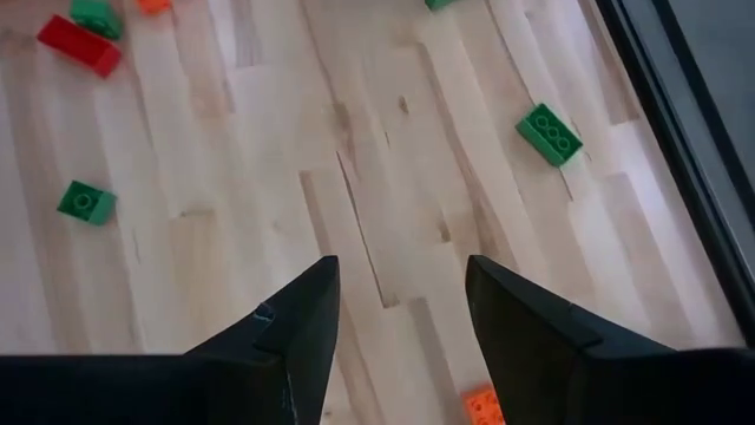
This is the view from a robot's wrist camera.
Input: Can you estimate how long the green block at (x=540, y=128) is?
Output: 0.064 meters
Input: To grasp the green block at (x=540, y=128), what opening width is needed?
Output: 0.038 meters
Input: Guess how far the green block at (x=540, y=128) is from the lens.
Output: 0.406 meters
Input: Report the depth value at the orange block at (x=480, y=399).
Output: 0.352 meters
